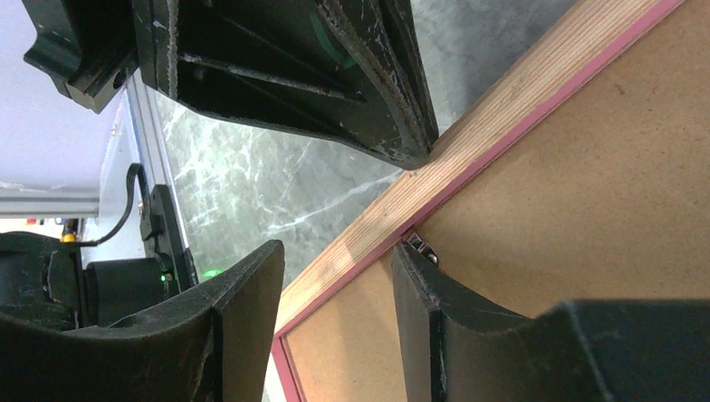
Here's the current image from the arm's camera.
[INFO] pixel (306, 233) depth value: 21.9 centimetres.
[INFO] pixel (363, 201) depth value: 18.8 centimetres.
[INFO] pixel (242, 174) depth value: 27.6 centimetres.
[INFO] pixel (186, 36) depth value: 9.3 centimetres.
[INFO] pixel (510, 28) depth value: 13.6 centimetres.
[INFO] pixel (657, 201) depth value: 9.7 centimetres.
